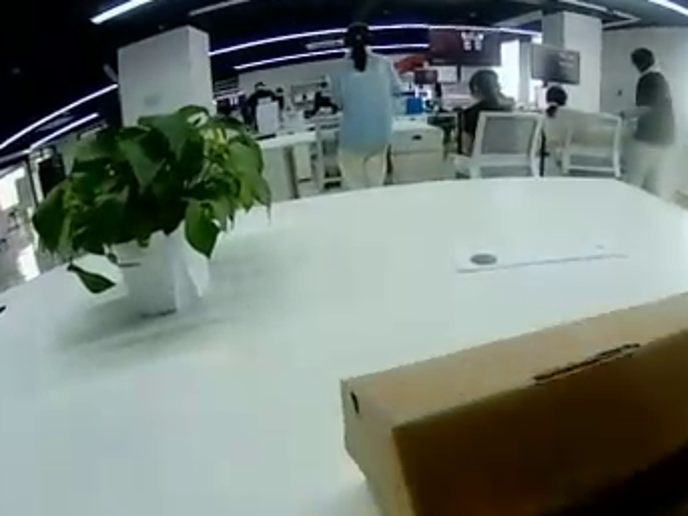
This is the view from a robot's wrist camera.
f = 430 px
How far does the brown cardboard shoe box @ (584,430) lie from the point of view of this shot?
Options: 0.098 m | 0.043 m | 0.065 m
0.098 m
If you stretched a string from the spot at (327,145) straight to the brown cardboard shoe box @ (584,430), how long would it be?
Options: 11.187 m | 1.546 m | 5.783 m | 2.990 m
2.990 m
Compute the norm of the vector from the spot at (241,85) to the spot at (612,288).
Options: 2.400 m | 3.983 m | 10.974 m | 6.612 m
6.612 m
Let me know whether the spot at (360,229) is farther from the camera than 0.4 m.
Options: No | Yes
Yes
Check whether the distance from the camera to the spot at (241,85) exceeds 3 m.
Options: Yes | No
Yes
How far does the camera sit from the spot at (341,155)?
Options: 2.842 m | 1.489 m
2.842 m
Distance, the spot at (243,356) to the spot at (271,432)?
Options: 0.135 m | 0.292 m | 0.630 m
0.135 m
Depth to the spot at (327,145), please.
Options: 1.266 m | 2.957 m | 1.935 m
2.957 m
